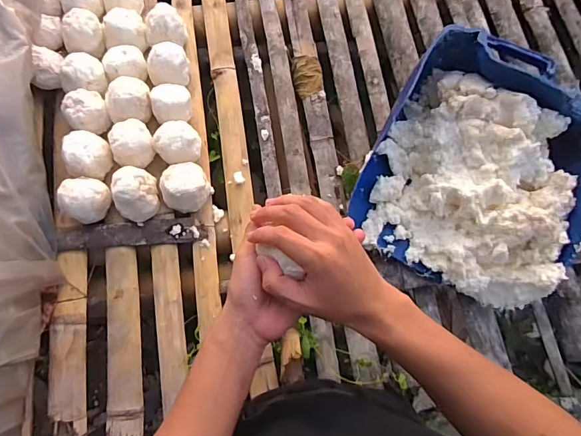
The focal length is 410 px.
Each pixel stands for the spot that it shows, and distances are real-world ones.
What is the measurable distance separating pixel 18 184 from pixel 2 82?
150mm

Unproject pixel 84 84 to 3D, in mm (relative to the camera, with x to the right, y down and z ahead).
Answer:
(-333, -216, 630)

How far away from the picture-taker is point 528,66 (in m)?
0.599

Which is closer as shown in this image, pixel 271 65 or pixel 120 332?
pixel 120 332

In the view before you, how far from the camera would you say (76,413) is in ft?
1.788

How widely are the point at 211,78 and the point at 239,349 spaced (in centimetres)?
48.8

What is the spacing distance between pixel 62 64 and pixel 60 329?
1.343ft

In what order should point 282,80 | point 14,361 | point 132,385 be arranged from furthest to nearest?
point 282,80
point 132,385
point 14,361

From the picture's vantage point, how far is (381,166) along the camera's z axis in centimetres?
64.9

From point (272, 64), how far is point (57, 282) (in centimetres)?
50.2

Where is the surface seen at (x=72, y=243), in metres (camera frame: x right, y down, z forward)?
(-0.329, 0.038, 0.598)

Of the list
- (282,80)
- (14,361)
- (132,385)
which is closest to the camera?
(14,361)

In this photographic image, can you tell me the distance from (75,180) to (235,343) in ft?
1.174

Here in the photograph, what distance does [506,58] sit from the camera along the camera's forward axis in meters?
0.603

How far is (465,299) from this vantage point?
648mm

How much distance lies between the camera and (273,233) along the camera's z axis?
15.35 inches

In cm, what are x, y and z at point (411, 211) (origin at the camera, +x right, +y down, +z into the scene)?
(18.2, -1.1, 63.9)

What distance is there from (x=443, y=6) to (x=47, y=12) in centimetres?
72.2

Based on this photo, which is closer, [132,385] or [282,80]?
[132,385]

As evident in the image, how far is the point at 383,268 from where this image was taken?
2.100ft

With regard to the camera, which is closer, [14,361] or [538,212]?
[14,361]

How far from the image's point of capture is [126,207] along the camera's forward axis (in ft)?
1.925

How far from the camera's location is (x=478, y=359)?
0.402 metres
